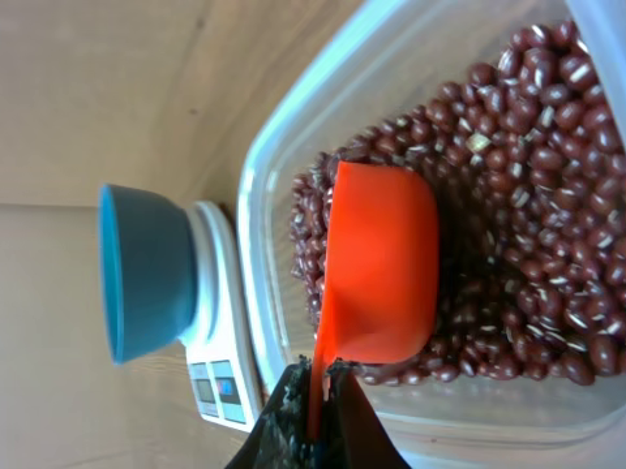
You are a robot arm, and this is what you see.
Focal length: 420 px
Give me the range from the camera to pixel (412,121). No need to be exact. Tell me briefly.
14 cm or so.
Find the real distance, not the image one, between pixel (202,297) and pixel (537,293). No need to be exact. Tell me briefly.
Straight line: 30 cm.
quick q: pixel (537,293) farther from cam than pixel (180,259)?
no
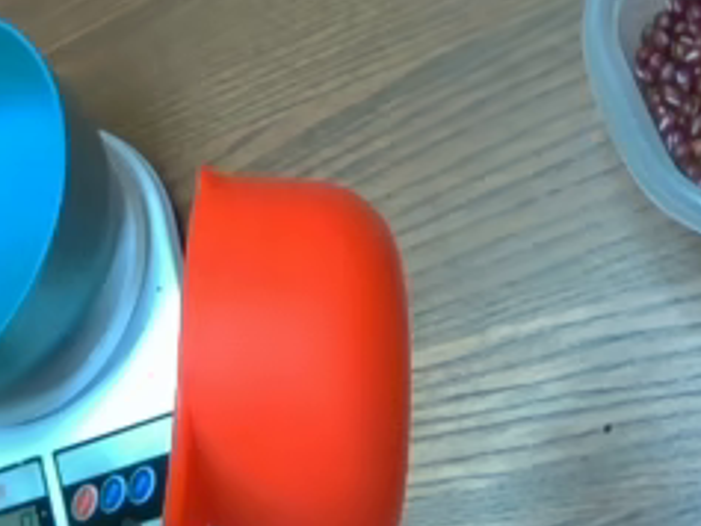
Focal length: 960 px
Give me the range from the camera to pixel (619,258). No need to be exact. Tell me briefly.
37 cm or so.
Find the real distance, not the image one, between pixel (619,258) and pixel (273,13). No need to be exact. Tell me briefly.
Straight line: 19 cm.
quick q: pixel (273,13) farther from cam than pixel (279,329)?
yes
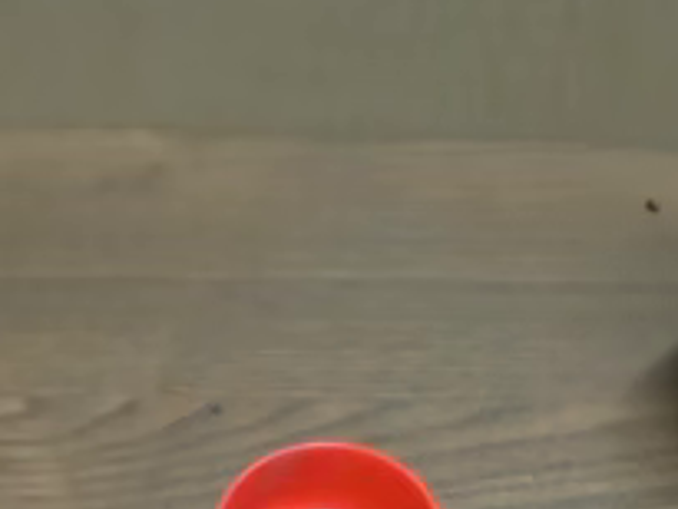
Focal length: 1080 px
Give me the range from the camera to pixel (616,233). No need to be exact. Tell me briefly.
53 cm or so.
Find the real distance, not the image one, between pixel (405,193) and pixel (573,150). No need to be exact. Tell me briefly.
Straight line: 12 cm.
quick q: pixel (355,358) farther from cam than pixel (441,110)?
no
